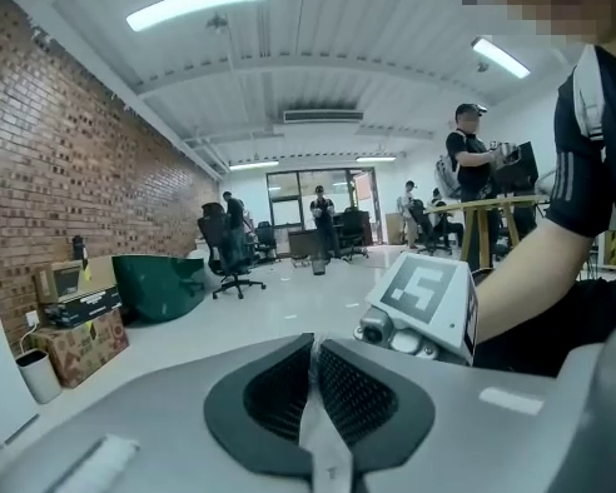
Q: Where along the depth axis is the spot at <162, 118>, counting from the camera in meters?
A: 2.11 m
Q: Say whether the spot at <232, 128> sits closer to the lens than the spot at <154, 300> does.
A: Nope
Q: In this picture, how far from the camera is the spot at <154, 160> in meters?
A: 2.05 m
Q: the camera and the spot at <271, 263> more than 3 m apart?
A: Yep
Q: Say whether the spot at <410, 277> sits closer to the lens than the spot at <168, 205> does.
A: Yep
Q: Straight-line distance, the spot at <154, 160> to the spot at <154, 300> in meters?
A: 1.92 m
